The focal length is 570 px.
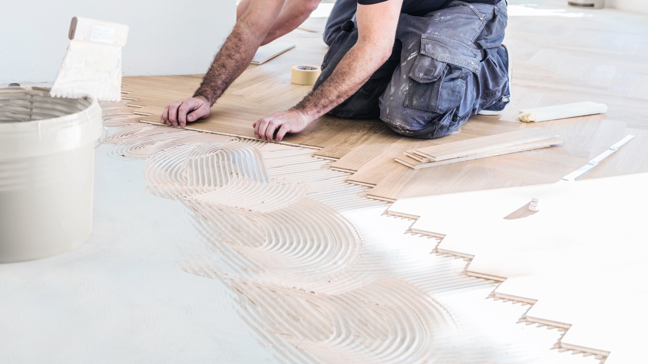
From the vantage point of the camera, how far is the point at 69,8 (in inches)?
99.8

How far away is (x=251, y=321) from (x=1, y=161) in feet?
1.86

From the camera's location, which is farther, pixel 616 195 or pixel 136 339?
pixel 616 195

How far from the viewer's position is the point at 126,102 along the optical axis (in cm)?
236

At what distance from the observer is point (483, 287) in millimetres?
1237

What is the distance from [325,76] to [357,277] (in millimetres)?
1207

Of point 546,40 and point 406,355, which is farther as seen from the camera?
point 546,40

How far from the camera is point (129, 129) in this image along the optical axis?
2047 millimetres

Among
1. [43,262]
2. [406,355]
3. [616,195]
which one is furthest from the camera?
[616,195]

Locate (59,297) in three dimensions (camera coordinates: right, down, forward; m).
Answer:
(-0.52, 0.23, 1.12)

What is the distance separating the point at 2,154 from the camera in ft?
3.50

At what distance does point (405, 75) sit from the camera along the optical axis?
210cm

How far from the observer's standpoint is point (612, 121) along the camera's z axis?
2.37 m

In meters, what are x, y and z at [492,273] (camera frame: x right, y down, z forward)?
(0.38, 0.21, 1.28)

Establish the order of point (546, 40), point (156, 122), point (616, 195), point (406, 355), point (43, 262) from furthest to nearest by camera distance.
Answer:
1. point (546, 40)
2. point (156, 122)
3. point (616, 195)
4. point (43, 262)
5. point (406, 355)

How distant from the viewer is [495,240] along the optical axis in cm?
139

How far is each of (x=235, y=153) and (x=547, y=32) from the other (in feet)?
11.1

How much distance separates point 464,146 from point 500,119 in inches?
20.6

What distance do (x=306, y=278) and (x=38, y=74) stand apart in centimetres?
197

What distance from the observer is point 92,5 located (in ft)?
8.44

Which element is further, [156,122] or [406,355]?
[156,122]

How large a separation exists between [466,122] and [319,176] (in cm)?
86

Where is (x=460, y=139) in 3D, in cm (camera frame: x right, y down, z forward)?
(51, -16, 211)
